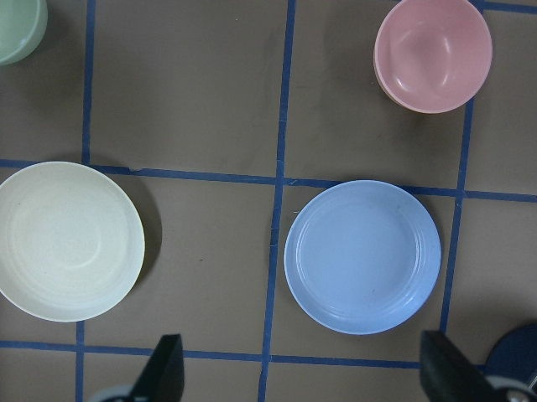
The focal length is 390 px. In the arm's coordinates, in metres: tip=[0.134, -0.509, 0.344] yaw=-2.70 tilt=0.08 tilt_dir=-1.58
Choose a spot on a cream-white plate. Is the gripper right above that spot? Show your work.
Cream-white plate: pixel (68, 242)
Going straight down, the gripper lands at: (270, 235)
Gap right in the picture ≈ -0.258 m
Gap up in the picture ≈ -0.001 m
Picture right, in the arm's axes = (cos(yaw), sin(yaw)) = (cos(-2.70), sin(-2.70)) = (-0.904, -0.427)
Picture up, in the arm's axes = (-sin(yaw), cos(yaw)) = (0.427, -0.904)
Move = gap right × picture right + gap up × picture up = -0.258 × (-0.904, -0.427) + (-0.001) × (0.427, -0.904) = (0.233, 0.111) m
Goal = tip + move = (0.134, -0.509) + (0.233, 0.111) = (0.367, -0.398) m
Distance to move = √(0.233² + 0.111²) = 0.258 m
Lined up (within 0.02 m)? 0.258 ≥ 0.02, so no
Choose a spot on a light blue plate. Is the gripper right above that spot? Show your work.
Light blue plate: pixel (362, 256)
Going straight down, the gripper lands at: (270, 235)
Gap right in the picture ≈ 0.121 m
Gap up in the picture ≈ -0.030 m
Picture right, in the arm's axes = (cos(yaw), sin(yaw)) = (cos(-2.70), sin(-2.70)) = (-0.904, -0.427)
Picture up, in the arm's axes = (-sin(yaw), cos(yaw)) = (0.427, -0.904)
Move = gap right × picture right + gap up × picture up = 0.121 × (-0.904, -0.427) + (-0.030) × (0.427, -0.904) = (-0.122, -0.025) m
Goal = tip + move = (0.134, -0.509) + (-0.122, -0.025) = (0.012, -0.534) m
Distance to move = √((-0.122)² + (-0.025)²) = 0.125 m
Lined up (within 0.02 m)? 0.125 ≥ 0.02, so no
